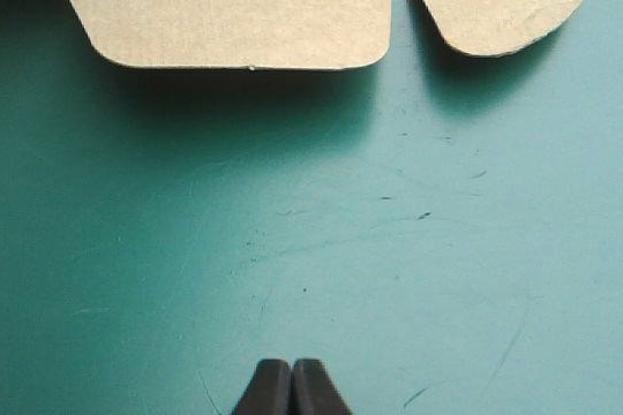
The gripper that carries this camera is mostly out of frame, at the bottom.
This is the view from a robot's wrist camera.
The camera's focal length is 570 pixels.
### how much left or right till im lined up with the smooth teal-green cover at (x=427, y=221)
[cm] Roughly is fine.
Right by 6 cm.

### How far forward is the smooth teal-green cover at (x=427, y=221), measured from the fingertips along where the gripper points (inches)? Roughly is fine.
About 5 in.

